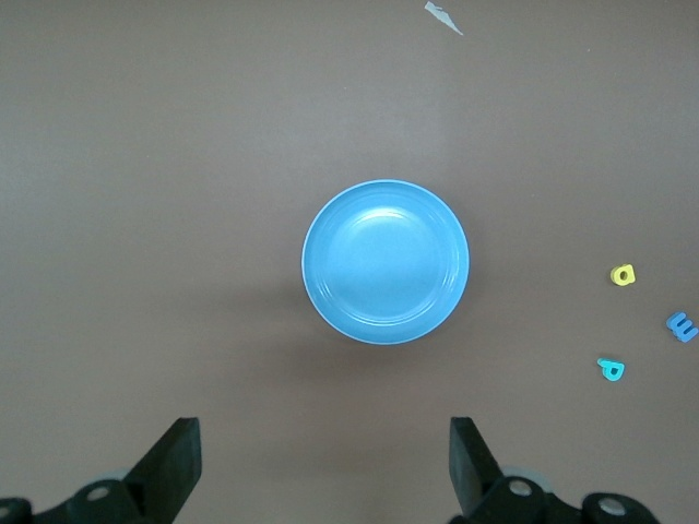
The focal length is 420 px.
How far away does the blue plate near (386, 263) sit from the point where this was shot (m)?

Approx. 0.519 meters.

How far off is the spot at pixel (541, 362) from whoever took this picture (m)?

Approx. 0.545 meters.

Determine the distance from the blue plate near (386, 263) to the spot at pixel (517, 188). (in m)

Approx. 0.183 meters.

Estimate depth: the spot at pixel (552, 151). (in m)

Approx. 0.505 meters.

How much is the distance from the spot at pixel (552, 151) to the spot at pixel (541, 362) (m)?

Approx. 0.266 meters.

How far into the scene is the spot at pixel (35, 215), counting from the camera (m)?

Approx. 0.512 meters.

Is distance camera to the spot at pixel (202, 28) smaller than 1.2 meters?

Yes.

